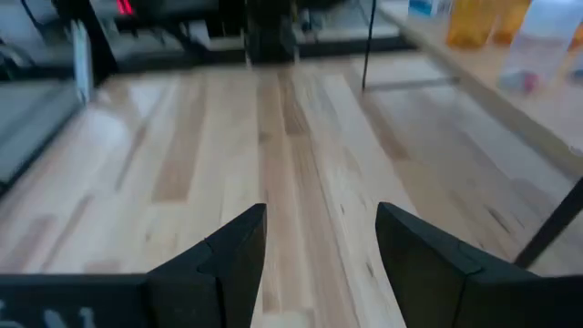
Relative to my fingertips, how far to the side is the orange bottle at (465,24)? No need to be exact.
16 centimeters right
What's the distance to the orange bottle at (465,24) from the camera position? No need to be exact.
29 centimeters
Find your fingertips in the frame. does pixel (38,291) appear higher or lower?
lower
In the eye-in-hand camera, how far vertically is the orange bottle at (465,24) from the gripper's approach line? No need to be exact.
9 centimeters up
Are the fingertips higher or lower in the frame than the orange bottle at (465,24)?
lower
